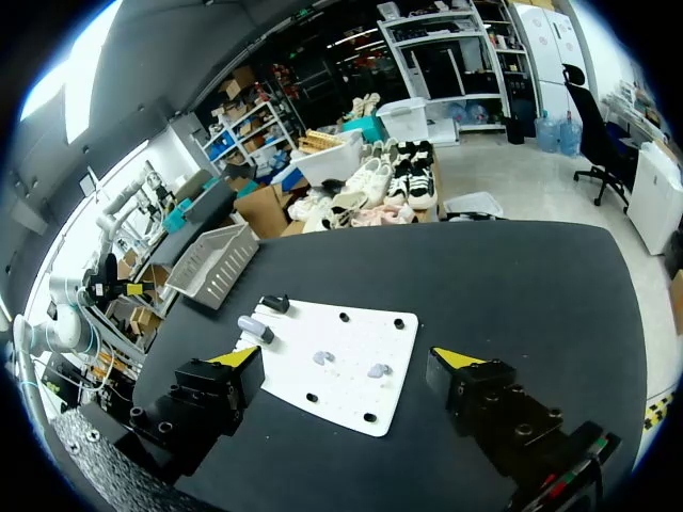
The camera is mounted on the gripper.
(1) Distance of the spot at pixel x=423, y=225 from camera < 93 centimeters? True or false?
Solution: True
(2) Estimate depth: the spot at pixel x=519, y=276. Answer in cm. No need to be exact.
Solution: Close to 24 centimeters.
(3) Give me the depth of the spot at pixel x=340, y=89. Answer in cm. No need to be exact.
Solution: Roughly 274 centimeters.
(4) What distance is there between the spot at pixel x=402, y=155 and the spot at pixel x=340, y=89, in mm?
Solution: Close to 2846 millimeters.
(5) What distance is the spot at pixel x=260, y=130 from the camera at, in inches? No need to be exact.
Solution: Depth: 126 inches.
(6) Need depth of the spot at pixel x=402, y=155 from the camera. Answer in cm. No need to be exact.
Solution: That's 104 centimeters.
